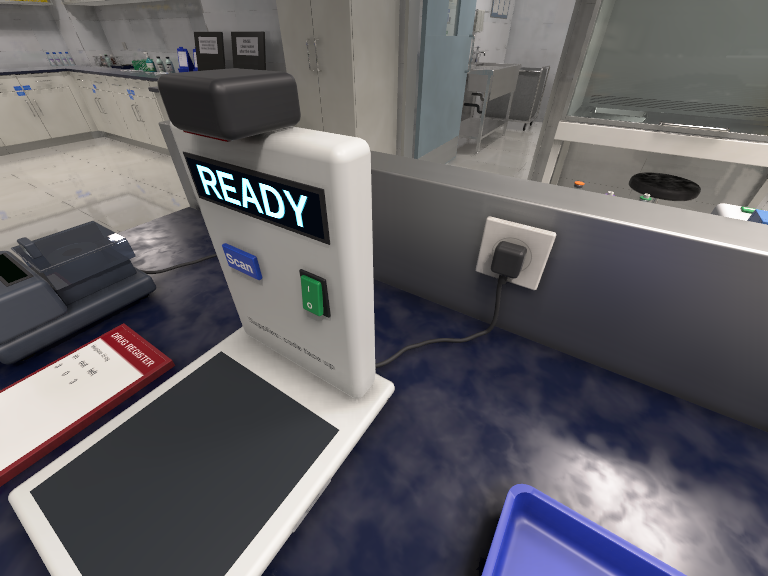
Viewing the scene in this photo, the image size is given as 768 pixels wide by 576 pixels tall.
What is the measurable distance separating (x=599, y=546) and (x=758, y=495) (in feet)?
0.64

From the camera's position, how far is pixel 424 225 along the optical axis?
485 mm

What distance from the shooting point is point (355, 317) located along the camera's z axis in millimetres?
294

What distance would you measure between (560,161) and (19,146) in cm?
626.2

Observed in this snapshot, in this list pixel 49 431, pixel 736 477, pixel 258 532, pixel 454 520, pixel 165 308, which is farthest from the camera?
pixel 165 308

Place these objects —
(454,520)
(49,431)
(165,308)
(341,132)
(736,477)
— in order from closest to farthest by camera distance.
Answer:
1. (454,520)
2. (736,477)
3. (49,431)
4. (165,308)
5. (341,132)

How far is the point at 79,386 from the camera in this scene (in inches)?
15.86

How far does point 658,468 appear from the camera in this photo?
0.34m

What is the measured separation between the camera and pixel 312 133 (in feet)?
0.77

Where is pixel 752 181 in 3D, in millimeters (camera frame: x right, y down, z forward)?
(2117, -612, 1878)

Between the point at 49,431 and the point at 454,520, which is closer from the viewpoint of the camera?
the point at 454,520

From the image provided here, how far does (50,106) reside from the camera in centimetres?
425.5

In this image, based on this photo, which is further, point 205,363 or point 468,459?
point 205,363

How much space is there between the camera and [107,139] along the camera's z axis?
15.509ft

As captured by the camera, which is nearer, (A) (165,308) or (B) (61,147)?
(A) (165,308)

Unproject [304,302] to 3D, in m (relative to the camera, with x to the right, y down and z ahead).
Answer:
(-0.073, 0.013, 0.299)

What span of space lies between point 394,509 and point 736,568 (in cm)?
29.1

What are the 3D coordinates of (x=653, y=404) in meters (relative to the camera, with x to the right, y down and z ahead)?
(0.329, 0.142, 0.399)

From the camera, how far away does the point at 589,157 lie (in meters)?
2.24

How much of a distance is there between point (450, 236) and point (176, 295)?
18.53 inches

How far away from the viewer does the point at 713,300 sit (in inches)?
13.27

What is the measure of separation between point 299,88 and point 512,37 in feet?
15.41

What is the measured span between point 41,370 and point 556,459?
0.64 metres
